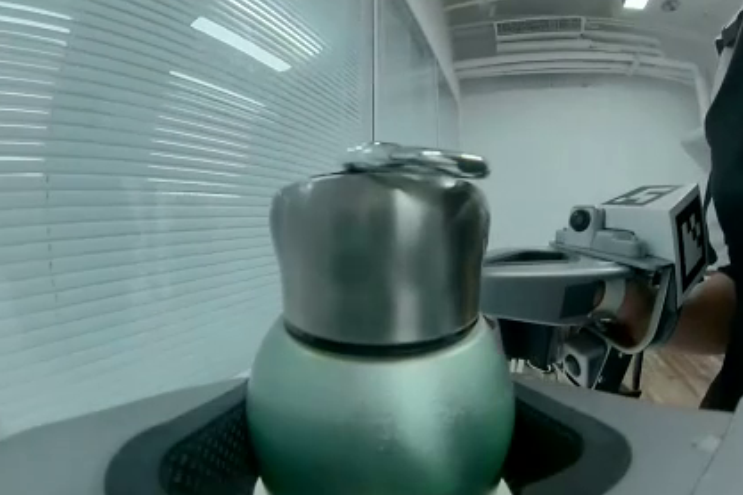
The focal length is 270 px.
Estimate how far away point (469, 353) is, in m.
0.075
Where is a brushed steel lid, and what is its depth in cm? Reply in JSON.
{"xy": [382, 253], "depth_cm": 6.8}
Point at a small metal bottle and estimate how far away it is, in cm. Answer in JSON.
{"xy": [378, 424], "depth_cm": 6.6}
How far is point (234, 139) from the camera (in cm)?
49.4
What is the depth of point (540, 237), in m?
2.756
